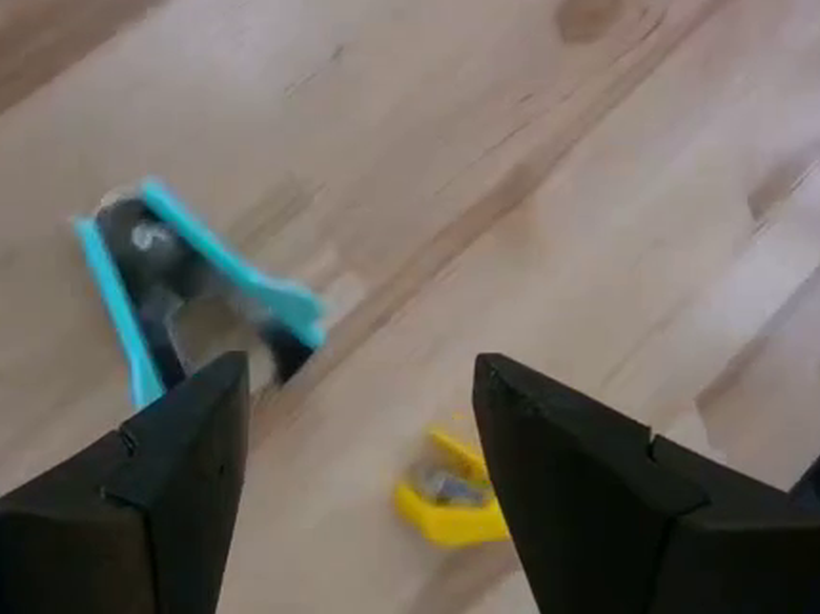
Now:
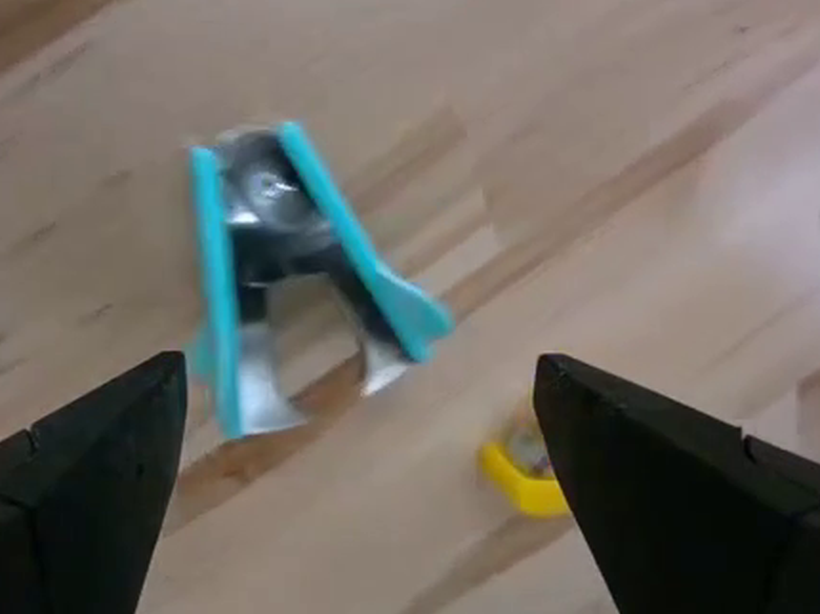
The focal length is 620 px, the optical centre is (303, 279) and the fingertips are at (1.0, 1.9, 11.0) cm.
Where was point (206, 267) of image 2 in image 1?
[109, 307]
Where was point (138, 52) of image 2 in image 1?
[20, 151]
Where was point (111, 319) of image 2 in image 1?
[16, 379]
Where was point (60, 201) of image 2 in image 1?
out of view
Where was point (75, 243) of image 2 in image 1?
out of view
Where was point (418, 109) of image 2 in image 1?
[265, 179]
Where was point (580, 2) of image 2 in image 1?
[383, 88]
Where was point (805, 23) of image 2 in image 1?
[580, 88]
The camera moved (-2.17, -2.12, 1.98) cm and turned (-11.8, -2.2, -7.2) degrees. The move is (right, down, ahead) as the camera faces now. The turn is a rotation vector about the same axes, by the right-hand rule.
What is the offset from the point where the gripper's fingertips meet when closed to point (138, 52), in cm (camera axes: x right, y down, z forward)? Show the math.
Match in image 1: (20, 151)
Lens distortion: small
With the camera's turn undone = (20, 151) rotated by (11.8, 2.2, 7.2) degrees = (56, -23)
Disparity in x = 56 - 138 = -82 px
Pixels from centre = 56 - 303 = -247 px
Depth = (focal length × move right - pixels from centre × move ahead) / disparity = (620 × (-2.17) - (-247) × 1.98) / (-82) = (-1345.4 - (-489.06)) / (-82) = -856.34 / (-82) = 10.4 cm
Right of the camera = (x - centre x) × depth / focal length = (138 - 303) × 10.4 / 620 = -2.8 cm
Down from the camera = (y - centre y) × depth / focal length = (52 - 279) × 10.4 / 620 = -3.8 cm
From the fingertips = (right, down, depth) - fingertips = (-2.8, -3.8, 10.4) - (1.0, 1.9, 11.0) = (-3.8, -5.7, -0.6) cm
Between the fingers? no
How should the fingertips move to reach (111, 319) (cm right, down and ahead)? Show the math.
Match in image 1: (16, 379)
Lens distortion: small
With the camera's turn undone = (16, 379) rotated by (11.8, 2.2, 7.2) degrees = (44, 216)
Disparity in y = 216 - 319 = -103 px
Pixels from centre = 216 - 279 = -63 px
Depth = (focal length × move down - pixels from centre × move ahead) / disparity = (620 × (-2.12) - (-63) × 1.98) / (-103) = (-1314.4 - (-124.74)) / (-103) = -1189.66 / (-103) = 11.6 cm
Right of the camera = (x - centre x) × depth / focal length = (111 - 303) × 11.6 / 620 = -3.6 cm
Down from the camera = (y - centre y) × depth / focal length = (319 - 279) × 11.6 / 620 = 0.7 cm
From the fingertips = (right, down, depth) - fingertips = (-3.6, 0.7, 11.6) - (1.0, 1.9, 11.0) = (-4.6, -1.2, 0.6) cm
Between the fingers? maybe
